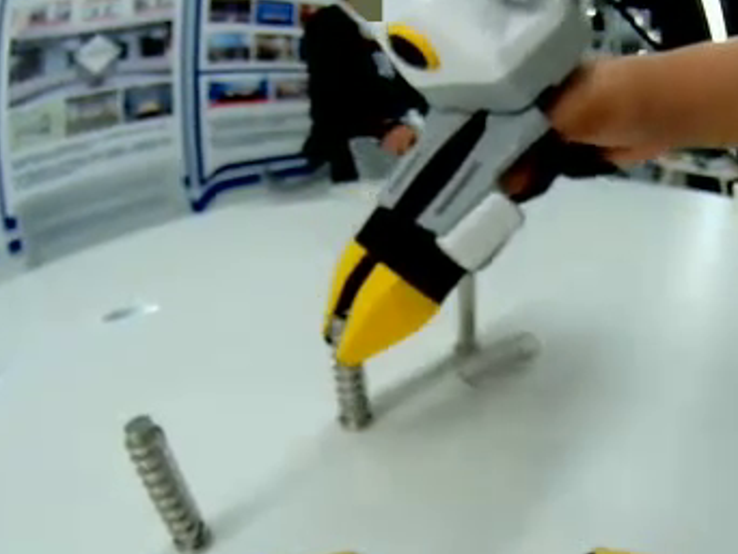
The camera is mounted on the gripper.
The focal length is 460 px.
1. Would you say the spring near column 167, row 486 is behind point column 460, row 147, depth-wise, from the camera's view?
No
